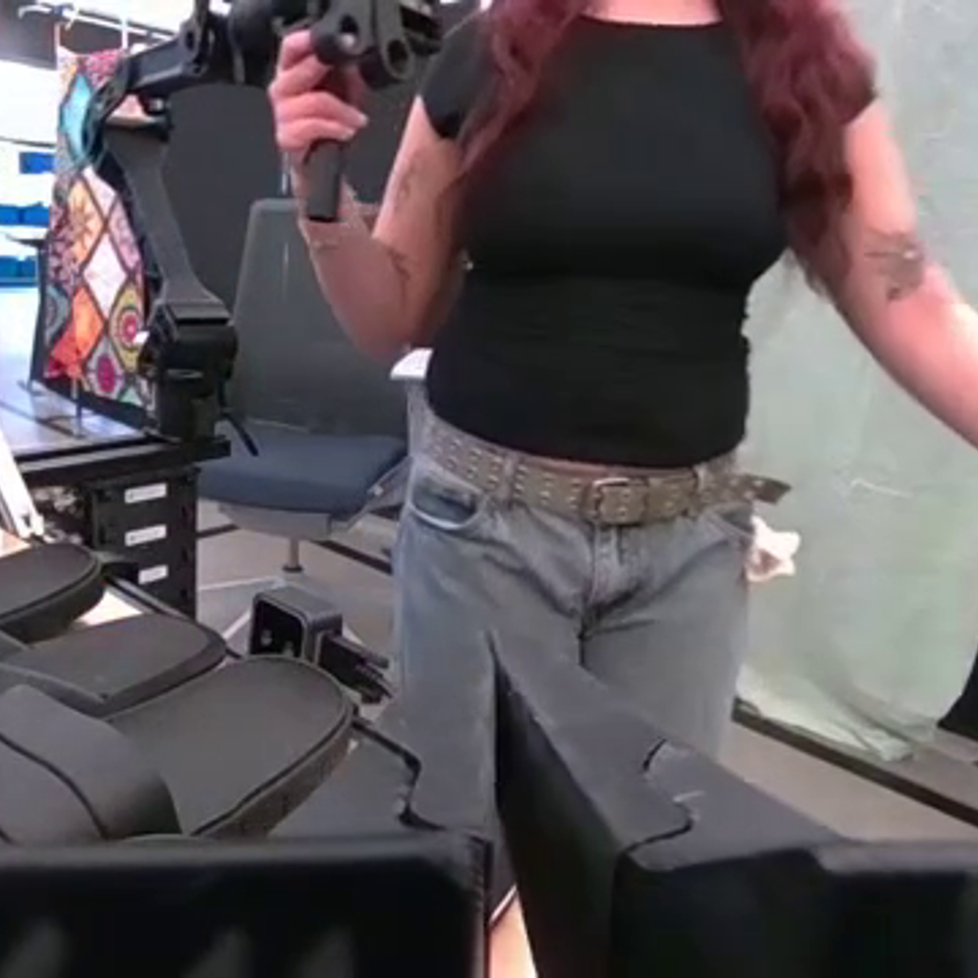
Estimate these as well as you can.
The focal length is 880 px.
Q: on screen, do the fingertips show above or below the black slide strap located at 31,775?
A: Above.
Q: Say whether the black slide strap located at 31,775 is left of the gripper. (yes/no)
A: Yes.
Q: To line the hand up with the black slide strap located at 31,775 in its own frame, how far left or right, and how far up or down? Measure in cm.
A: Left 12.7 cm, down 11.9 cm.
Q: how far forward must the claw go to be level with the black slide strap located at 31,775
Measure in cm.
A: About 13.0 cm.
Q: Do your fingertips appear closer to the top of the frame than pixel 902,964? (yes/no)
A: Yes.
